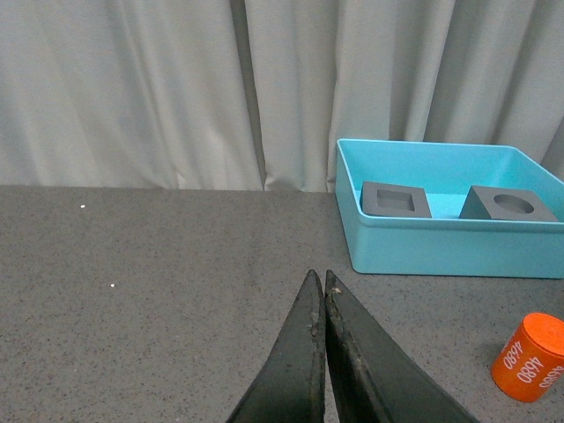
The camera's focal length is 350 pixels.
Camera distance of the surface at [397, 252]?
=> 45.4 centimeters
Camera distance of the surface at [340, 44]?
=> 51.6 centimeters
Camera distance of the surface at [176, 39]?
=> 52.0 centimeters
Camera distance of the surface at [368, 268]?
=> 47.4 centimeters
Camera distance of the surface at [493, 291]?
=> 46.6 centimeters
Camera distance of the surface at [338, 36]?
=> 51.5 centimeters
